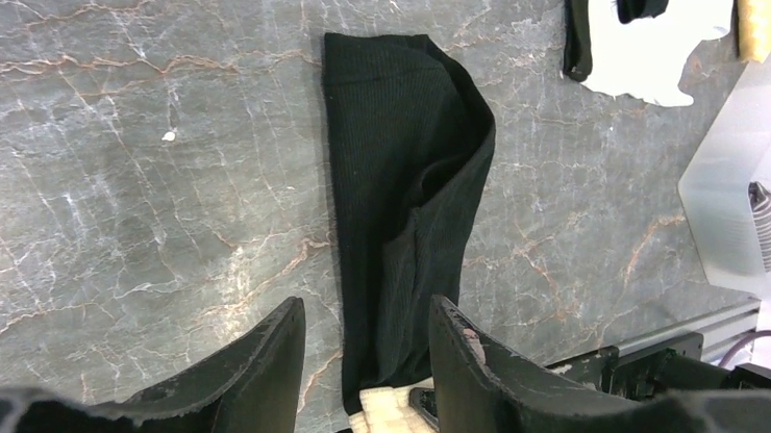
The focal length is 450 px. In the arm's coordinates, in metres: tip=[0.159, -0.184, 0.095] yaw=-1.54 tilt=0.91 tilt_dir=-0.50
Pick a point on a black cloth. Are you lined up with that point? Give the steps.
Black cloth: pixel (408, 111)
Going straight down, the gripper lands at: (269, 268)
Error right in the image ≈ 0.075 m
Error up in the image ≈ 0.079 m
Image right, in the arm's axes = (cos(yaw), sin(yaw)) = (cos(-1.54), sin(-1.54)) = (0.031, -1.000)
Image up, in the arm's axes = (-sin(yaw), cos(yaw)) = (1.000, 0.031)
Move = error right × image right + error up × image up = 0.075 × (0.031, -1.000) + 0.079 × (1.000, 0.031) = (0.081, -0.073) m
Target = tip + move = (0.159, -0.184) + (0.081, -0.073) = (0.240, -0.257) m
Distance to move = √(0.081² + (-0.073)²) = 0.109 m
Lined up (within 0.02 m)? 0.109 ≥ 0.02, so no
